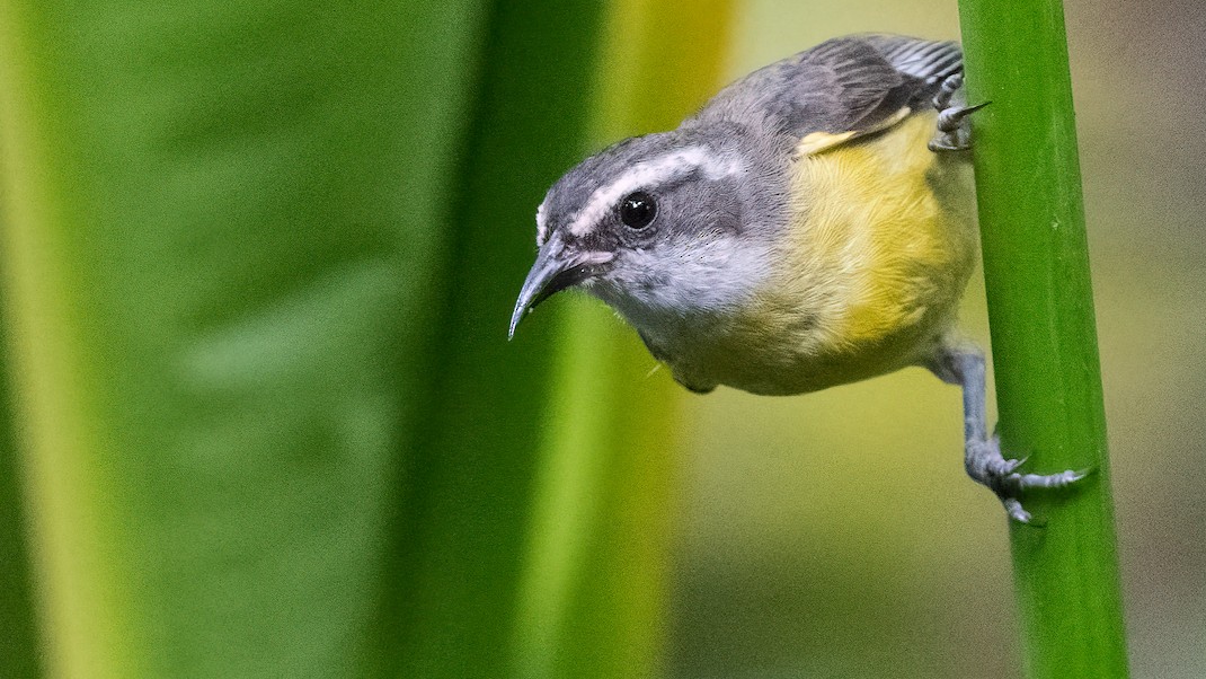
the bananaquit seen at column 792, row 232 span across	4.5cm
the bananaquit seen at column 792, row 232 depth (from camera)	24.2cm
